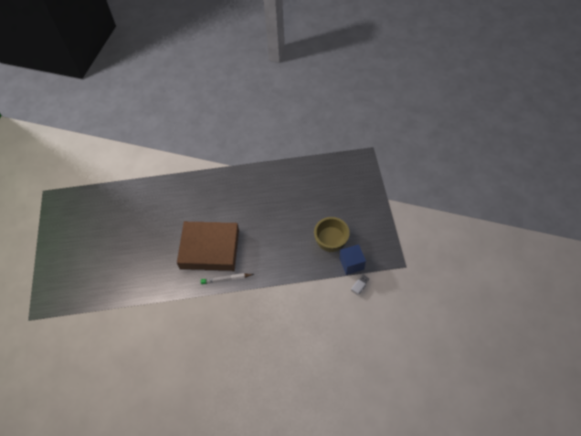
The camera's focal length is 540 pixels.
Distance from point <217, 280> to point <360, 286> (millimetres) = 223
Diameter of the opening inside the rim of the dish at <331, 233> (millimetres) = 49
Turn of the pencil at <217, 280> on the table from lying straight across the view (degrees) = 8
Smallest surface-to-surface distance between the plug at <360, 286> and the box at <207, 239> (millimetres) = 187
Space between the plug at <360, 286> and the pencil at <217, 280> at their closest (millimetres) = 154
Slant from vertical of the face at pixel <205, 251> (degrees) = 90
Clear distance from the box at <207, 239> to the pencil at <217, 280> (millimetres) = 7
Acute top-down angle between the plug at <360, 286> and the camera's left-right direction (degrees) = 52
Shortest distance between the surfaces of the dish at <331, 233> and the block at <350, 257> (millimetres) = 9
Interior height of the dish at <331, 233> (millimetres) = 21
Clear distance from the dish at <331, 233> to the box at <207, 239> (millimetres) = 125
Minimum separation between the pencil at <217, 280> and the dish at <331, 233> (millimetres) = 112
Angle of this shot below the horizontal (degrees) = 59
